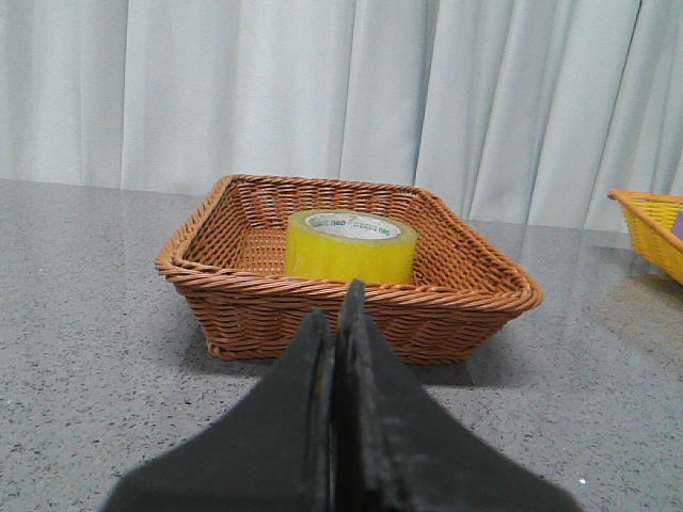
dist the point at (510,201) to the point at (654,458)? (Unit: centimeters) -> 57.6 centimeters
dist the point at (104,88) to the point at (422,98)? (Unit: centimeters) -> 44.7 centimeters
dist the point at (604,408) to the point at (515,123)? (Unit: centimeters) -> 54.1 centimeters
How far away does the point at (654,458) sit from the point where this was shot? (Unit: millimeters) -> 286 millimeters
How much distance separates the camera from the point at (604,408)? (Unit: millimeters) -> 331 millimeters
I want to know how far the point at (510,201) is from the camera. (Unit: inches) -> 32.6 inches
